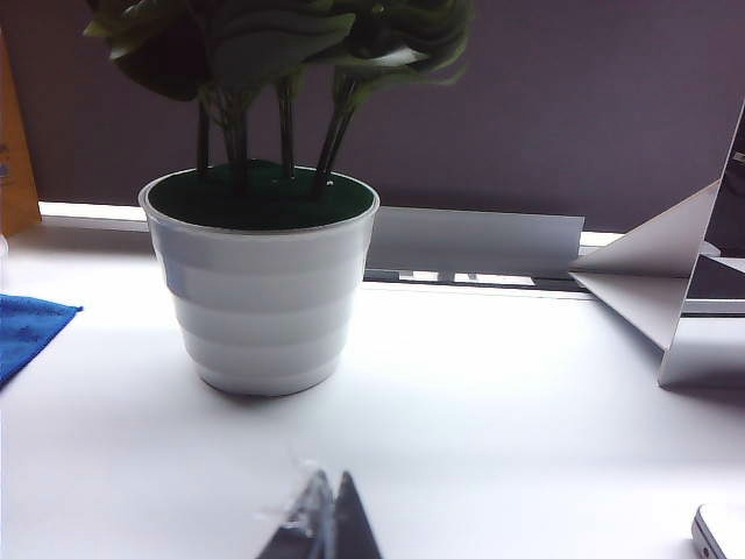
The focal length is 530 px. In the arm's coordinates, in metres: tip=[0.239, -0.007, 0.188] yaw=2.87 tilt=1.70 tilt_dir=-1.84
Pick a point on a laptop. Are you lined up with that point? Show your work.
Laptop: pixel (721, 529)
Spot straight below the gripper: below the picture
Error right in the picture ≈ 0.188 m
Error up in the picture ≈ 0.134 m
Picture right, in the arm's axes = (cos(yaw), sin(yaw)) = (cos(2.87), sin(2.87)) = (-0.963, 0.268)
Picture up, in the arm's axes = (-sin(yaw), cos(yaw)) = (-0.268, -0.963)
Move = error right * picture right + error up * picture up = 0.188 * (-0.963, 0.268) + 0.134 * (-0.268, -0.963) = (-0.217, -0.079) m
New position = tip + move = (0.239, -0.007) + (-0.217, -0.079) = (0.022, -0.086) m
Distance to move = sqrt((-0.217)^2 + (-0.079)^2) = 0.231 m
Lined up (within 0.02 m)? 0.231 >= 0.02, so no
